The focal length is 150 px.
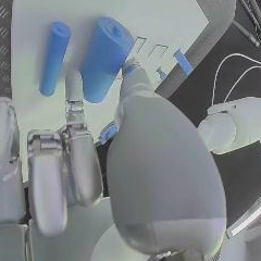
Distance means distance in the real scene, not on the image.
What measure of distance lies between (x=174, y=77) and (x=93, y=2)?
0.454 metres

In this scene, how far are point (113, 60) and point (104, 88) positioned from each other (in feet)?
0.088

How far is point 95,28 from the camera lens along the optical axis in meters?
0.108

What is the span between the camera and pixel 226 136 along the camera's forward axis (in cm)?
34.7

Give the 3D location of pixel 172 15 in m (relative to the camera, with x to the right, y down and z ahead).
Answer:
(0.061, -0.121, 0.172)

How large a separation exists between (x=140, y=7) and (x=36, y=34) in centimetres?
9.9

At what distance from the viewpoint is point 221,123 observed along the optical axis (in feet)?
1.155

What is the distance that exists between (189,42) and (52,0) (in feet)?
1.071

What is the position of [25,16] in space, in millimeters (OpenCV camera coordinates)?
(-60, -53, 60)

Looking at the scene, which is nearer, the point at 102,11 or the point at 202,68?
the point at 102,11

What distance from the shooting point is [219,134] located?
35.4 cm

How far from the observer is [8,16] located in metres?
0.055

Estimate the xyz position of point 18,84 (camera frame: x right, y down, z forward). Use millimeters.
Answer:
(-89, -29, 93)

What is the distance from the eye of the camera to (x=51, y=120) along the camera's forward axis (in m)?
0.171

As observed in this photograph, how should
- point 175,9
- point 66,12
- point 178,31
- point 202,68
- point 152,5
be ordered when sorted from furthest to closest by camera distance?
point 202,68 → point 178,31 → point 175,9 → point 152,5 → point 66,12

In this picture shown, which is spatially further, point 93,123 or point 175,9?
point 93,123

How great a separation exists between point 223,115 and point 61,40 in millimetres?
400

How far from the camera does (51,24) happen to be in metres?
0.073

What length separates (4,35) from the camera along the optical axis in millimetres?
61

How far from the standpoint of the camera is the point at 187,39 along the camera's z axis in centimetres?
28.5

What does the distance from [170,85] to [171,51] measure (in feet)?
0.927

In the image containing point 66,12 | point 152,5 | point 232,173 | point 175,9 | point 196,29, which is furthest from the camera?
point 232,173
